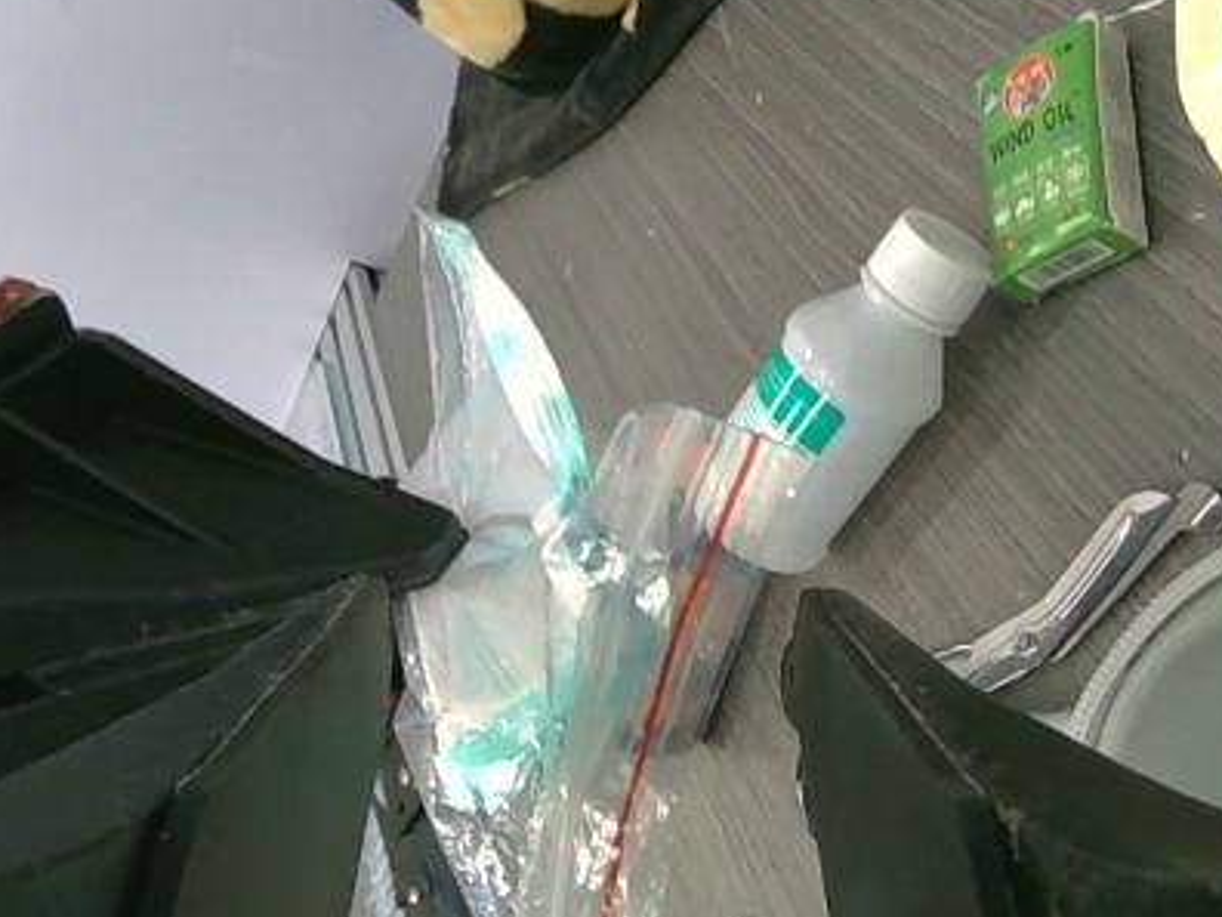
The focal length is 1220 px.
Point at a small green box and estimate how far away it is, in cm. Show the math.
Location: (1059, 125)
Edge pixels: (1049, 35), (1073, 281)
Size in the image = √((1073 - 1049)² + (281 - 35)²) = 247 px
Physical size ≈ 6.1 cm
Distance = focal length · physical size / size in the image = 1220 · 6.1 / 247 = 30.1 cm
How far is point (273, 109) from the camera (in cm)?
74.8
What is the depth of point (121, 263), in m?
0.79
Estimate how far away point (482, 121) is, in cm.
63.4
